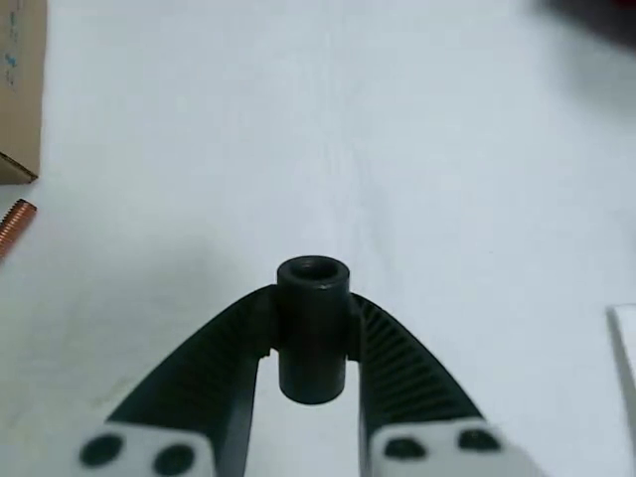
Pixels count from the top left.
Which is the closer of the two, the surface at 494,187 or the surface at 86,441?
The surface at 86,441

distance from camera to the surface at 25,317?
199 mm

Give the 3D distance separating the surface at 494,187 and the surface at 302,162.
95 mm

the depth at the surface at 94,145?
224 mm

